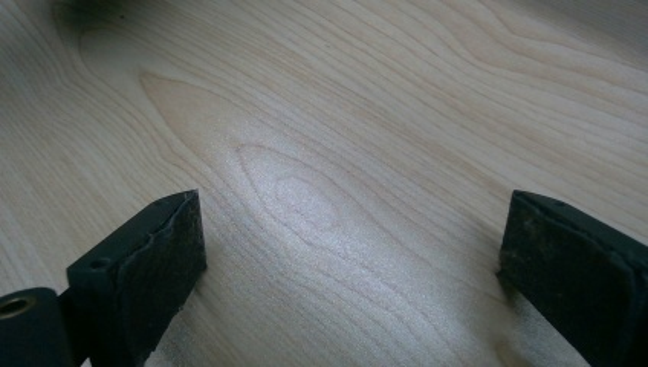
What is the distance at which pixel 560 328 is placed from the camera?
6.7cm

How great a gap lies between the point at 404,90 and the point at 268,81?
0.053 meters

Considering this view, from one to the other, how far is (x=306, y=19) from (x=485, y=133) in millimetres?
91

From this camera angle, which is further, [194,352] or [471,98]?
[471,98]

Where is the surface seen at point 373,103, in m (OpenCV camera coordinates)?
(0.019, -0.030, 0.125)

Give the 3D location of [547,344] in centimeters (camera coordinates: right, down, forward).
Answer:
(5.9, 4.3, 8.7)

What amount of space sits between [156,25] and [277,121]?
80 millimetres

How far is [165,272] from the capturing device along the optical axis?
6.7cm

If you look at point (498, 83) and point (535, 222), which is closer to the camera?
point (535, 222)

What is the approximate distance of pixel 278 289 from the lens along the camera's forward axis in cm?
9.4

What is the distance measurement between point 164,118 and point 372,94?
7.9cm

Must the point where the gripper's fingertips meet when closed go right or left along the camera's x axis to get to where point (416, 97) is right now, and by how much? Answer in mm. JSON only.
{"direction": "right", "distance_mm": 27}

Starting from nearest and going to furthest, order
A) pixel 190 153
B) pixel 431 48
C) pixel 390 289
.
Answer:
pixel 390 289, pixel 190 153, pixel 431 48

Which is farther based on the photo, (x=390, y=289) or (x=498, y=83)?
(x=498, y=83)

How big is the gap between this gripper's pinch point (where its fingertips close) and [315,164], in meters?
0.017

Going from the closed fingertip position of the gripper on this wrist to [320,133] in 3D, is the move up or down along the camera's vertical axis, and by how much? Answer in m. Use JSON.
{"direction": "up", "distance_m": 0.024}

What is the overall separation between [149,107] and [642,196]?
173mm

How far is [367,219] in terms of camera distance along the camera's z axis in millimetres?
104

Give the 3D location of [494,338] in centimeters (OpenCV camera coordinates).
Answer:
(4.5, 4.1, 8.8)

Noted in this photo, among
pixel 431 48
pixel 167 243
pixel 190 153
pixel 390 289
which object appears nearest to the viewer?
pixel 167 243

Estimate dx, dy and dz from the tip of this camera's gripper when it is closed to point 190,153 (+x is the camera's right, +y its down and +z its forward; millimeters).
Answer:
(-55, -17, 3)

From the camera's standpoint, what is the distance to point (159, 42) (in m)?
0.143

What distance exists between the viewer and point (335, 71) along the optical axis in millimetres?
134

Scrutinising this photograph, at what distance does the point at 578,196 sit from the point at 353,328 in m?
0.084

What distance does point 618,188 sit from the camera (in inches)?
4.24

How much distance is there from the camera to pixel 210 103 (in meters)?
0.126

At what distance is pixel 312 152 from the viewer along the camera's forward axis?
115mm
